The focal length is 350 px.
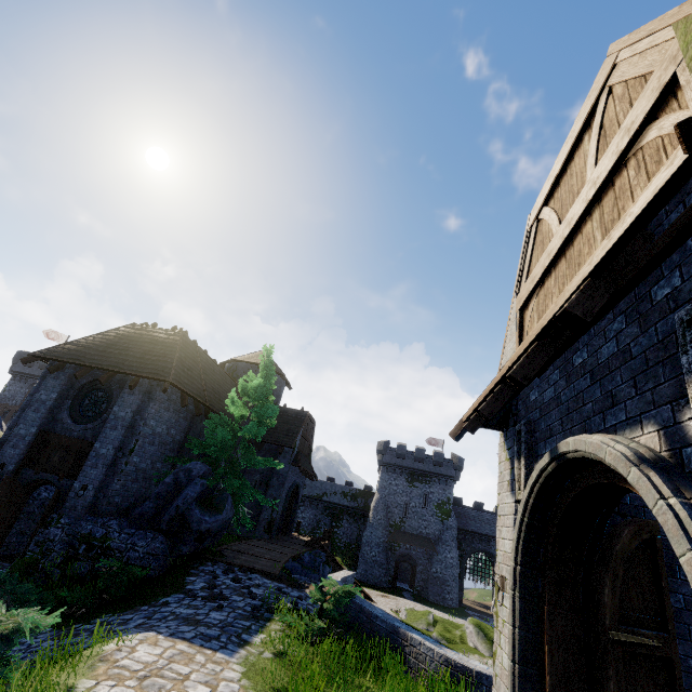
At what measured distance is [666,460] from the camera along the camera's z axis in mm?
2711

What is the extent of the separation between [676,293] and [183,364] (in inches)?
671

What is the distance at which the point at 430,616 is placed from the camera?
19656 mm

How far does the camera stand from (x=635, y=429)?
10.3ft

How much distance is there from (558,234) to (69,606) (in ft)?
45.1

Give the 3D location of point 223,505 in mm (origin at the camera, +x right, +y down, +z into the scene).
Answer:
(-4783, 6215, 13484)

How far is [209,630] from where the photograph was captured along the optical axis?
7.04 m

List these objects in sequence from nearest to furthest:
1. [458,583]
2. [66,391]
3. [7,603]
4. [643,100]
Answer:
1. [643,100]
2. [7,603]
3. [66,391]
4. [458,583]

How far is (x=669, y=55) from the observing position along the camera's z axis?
342cm

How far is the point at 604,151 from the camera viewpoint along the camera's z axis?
466 cm

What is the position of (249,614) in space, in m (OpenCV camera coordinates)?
(-2.36, 6.56, 8.45)

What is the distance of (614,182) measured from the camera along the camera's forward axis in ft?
14.0

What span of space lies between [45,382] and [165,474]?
6697mm

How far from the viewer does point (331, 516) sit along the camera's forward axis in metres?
48.7

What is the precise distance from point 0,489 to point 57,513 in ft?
8.19

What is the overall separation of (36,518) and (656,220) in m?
20.9

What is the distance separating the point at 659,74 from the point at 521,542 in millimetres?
5663

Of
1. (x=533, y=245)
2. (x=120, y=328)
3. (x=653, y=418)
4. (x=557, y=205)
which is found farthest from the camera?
(x=120, y=328)

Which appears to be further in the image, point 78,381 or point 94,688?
point 78,381

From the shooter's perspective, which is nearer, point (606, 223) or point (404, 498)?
point (606, 223)

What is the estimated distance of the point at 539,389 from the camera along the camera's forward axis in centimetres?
549

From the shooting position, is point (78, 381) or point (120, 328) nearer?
point (78, 381)

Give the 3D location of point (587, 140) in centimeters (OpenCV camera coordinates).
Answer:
(367, -313, 526)
